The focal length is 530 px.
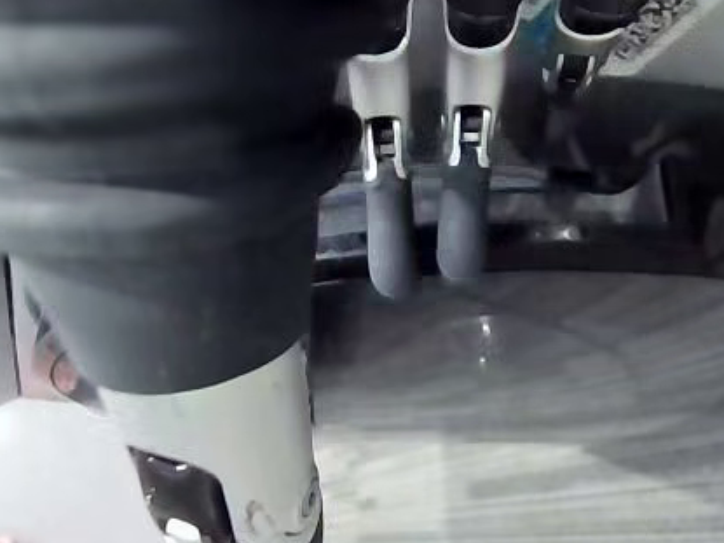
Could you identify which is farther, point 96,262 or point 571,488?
point 571,488

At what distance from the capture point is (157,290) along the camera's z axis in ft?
0.212

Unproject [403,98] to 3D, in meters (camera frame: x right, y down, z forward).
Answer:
(0.010, -0.040, 0.121)

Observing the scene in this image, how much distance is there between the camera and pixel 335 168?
0.227 feet

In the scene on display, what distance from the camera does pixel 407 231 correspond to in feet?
0.462

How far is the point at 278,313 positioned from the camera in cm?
7.4

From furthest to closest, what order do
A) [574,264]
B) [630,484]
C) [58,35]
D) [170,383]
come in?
[630,484]
[574,264]
[170,383]
[58,35]

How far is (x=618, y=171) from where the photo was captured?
0.580 ft

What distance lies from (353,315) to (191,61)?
16.5 cm

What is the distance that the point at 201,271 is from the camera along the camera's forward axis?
0.062 m

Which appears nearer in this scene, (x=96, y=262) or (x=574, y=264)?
(x=96, y=262)

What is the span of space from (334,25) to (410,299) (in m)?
0.141

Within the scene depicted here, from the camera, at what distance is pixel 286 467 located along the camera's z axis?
9.2 cm

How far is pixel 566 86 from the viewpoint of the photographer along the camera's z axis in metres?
0.126

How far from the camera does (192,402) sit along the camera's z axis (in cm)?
7.7

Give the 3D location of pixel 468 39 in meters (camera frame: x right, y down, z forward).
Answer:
(0.022, -0.047, 0.105)

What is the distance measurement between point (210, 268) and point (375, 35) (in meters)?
0.035

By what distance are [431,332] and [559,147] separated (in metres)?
0.090

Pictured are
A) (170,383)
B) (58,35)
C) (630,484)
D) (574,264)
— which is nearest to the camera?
(58,35)

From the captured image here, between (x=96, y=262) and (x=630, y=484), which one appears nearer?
(x=96, y=262)

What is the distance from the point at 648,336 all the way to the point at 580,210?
0.073m

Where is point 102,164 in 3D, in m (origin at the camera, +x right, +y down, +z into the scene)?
(-0.027, -0.011, 0.058)
